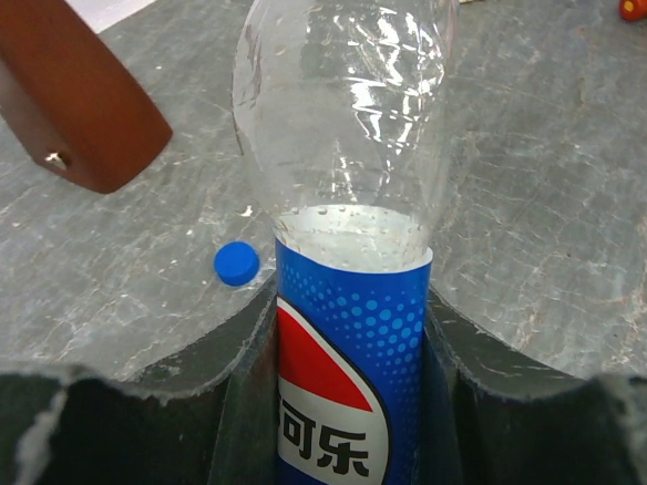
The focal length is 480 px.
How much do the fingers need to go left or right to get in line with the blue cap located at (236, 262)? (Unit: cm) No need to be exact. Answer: That's 8 cm to the left.
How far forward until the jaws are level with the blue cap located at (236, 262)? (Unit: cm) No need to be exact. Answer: Around 11 cm forward.
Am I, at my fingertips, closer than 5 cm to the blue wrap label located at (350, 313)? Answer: nope
